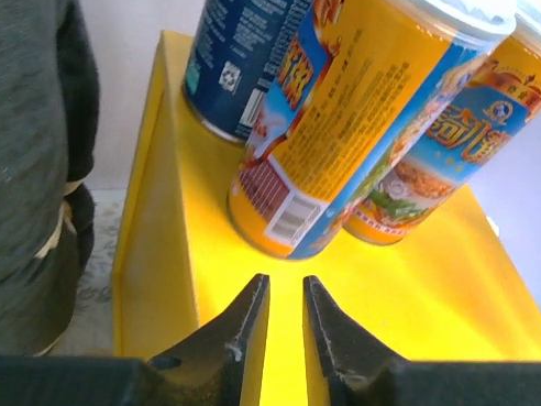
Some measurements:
[request] Tell me if the point at (x=46, y=329) is nearer to the camera than 65 cm. Write 1 for yes and 0 for no.
[reply] 1
[request] Which sits further from the lens, the point at (x=228, y=352) or the point at (x=266, y=380)?
[reply] point at (x=266, y=380)
[request] please estimate depth for the point at (x=112, y=233)
Give it in cm.
[reply] 59.2
[request] Which is closer to the camera if you compare the point at (x=212, y=399) and the point at (x=260, y=227)?
[reply] point at (x=212, y=399)
[request] Length of the straight line joining the point at (x=266, y=380) and the point at (x=46, y=329)? Give it in cm.
[reply] 31.4
